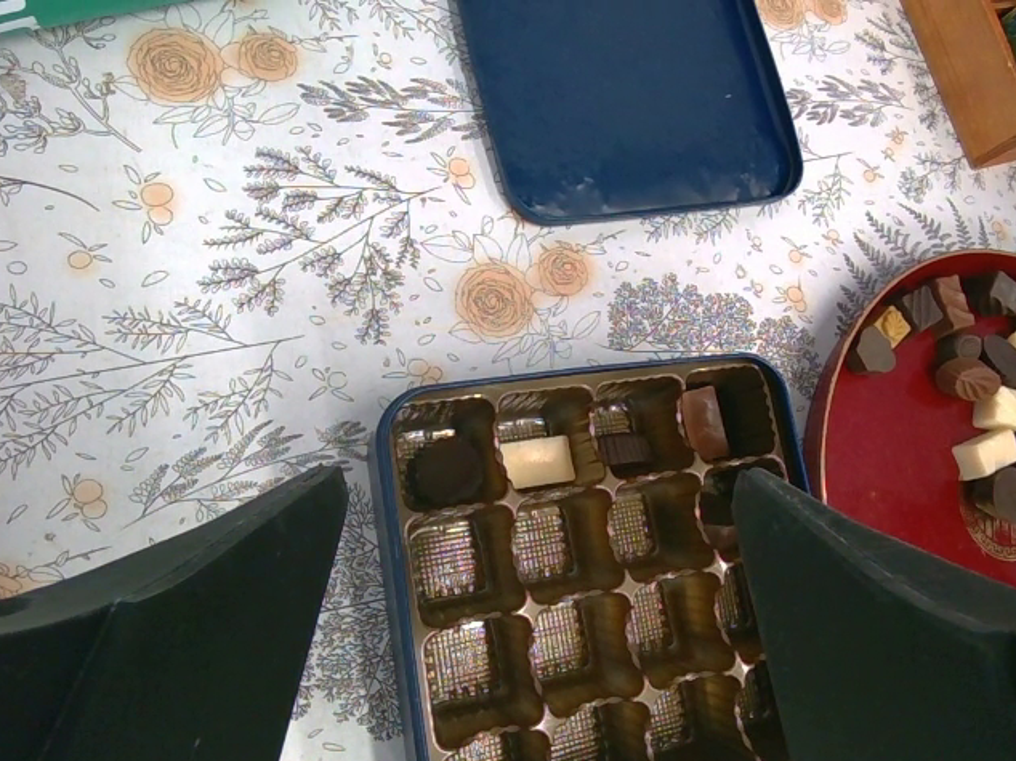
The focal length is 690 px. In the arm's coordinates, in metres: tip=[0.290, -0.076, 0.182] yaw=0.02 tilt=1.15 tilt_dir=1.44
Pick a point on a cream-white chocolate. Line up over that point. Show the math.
Cream-white chocolate: pixel (987, 452)
Where the gripper would land: (439, 520)
Gap right in the image ≈ 0.317 m
Gap up in the image ≈ 0.045 m
Image right, in the arm's axes = (cos(yaw), sin(yaw)) = (cos(0.02), sin(0.02)) = (1.000, 0.020)
Image up, in the arm's axes = (-sin(yaw), cos(yaw)) = (-0.020, 1.000)
Move = gap right × image right + gap up × image up = 0.317 × (1.000, 0.020) + 0.045 × (-0.020, 1.000) = (0.316, 0.051) m
New position = tip + move = (0.290, -0.076) + (0.316, 0.051) = (0.606, -0.025) m
Distance to move = √(0.316² + 0.051²) = 0.320 m
Lined up to begin with (within 0.02 m)? 0.320 ≥ 0.02, so no
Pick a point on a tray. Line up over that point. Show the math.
Tray: pixel (638, 119)
Where the gripper would land: (439, 520)
Gap right in the image ≈ 0.107 m
Gap up in the image ≈ 0.225 m
Image right, in the arm's axes = (cos(yaw), sin(yaw)) = (cos(0.02), sin(0.02)) = (1.000, 0.020)
Image up, in the arm's axes = (-sin(yaw), cos(yaw)) = (-0.020, 1.000)
Move = gap right × image right + gap up × image up = 0.107 × (1.000, 0.020) + 0.225 × (-0.020, 1.000) = (0.102, 0.227) m
New position = tip + move = (0.290, -0.076) + (0.102, 0.227) = (0.392, 0.151) m
Distance to move = √(0.102² + 0.227²) = 0.249 m
Lined up to begin with (within 0.02 m)? 0.249 ≥ 0.02, so no
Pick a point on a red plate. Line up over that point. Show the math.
Red plate: pixel (888, 428)
Where the gripper would land: (439, 520)
Gap right in the image ≈ 0.259 m
Gap up in the image ≈ 0.058 m
Image right, in the arm's axes = (cos(yaw), sin(yaw)) = (cos(0.02), sin(0.02)) = (1.000, 0.020)
Image up, in the arm's axes = (-sin(yaw), cos(yaw)) = (-0.020, 1.000)
Move = gap right × image right + gap up × image up = 0.259 × (1.000, 0.020) + 0.058 × (-0.020, 1.000) = (0.258, 0.063) m
New position = tip + move = (0.290, -0.076) + (0.258, 0.063) = (0.548, -0.013) m
Distance to move = √(0.258² + 0.063²) = 0.266 m
Lined up to begin with (within 0.02 m)? 0.266 ≥ 0.02, so no
